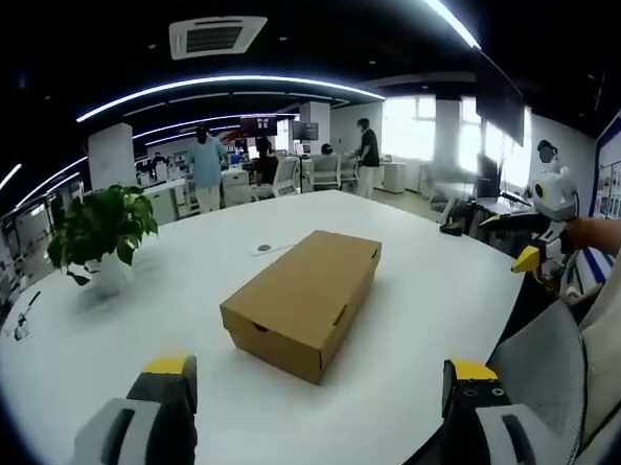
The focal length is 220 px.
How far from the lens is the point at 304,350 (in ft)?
0.720

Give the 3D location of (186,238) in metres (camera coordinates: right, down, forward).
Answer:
(-0.474, 0.012, 0.750)

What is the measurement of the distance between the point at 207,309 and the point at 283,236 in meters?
0.374

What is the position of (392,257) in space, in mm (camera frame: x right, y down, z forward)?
(223, 65, 568)

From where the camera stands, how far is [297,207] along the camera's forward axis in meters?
1.032

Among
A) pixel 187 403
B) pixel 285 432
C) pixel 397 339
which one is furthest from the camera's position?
pixel 397 339

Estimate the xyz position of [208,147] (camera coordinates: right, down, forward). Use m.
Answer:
(-1.257, -1.076, 2.385)

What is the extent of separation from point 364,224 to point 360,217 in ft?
0.245

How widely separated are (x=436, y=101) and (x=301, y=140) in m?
3.115

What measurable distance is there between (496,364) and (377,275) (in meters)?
0.334

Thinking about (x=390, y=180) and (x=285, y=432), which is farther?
(x=390, y=180)

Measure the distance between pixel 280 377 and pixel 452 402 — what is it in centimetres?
26.4

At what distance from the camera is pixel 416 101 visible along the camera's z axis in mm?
3993

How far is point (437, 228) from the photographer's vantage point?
780 mm

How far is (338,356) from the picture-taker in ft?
0.952

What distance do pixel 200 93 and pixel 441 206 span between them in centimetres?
497.4

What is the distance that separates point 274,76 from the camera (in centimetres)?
335.3

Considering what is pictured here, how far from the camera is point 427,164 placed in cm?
415.8

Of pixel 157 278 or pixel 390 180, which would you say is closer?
pixel 157 278

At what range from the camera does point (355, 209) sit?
3.246ft

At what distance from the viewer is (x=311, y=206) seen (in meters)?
1.042

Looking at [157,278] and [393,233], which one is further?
[393,233]

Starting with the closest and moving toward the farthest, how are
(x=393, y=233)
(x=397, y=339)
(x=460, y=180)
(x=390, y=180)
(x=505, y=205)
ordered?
(x=397, y=339) < (x=393, y=233) < (x=505, y=205) < (x=460, y=180) < (x=390, y=180)
